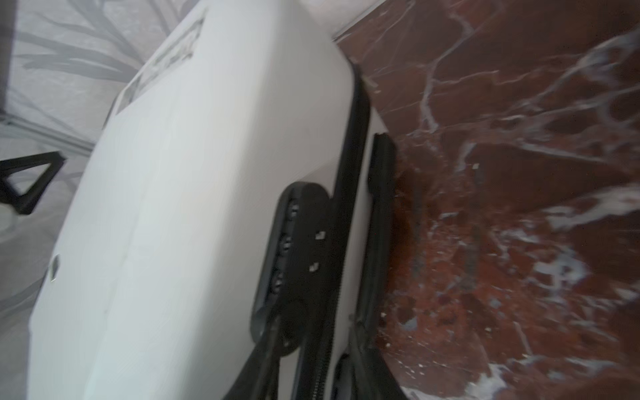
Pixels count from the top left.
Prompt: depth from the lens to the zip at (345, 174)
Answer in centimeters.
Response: about 14 cm

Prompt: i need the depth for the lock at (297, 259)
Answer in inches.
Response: about 4 in

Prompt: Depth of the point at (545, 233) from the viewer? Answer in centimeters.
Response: about 17 cm

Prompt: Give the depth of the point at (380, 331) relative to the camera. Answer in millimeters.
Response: about 226 mm

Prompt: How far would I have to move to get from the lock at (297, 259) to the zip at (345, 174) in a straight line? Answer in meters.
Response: about 0.06 m

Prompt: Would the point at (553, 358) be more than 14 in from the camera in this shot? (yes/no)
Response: no

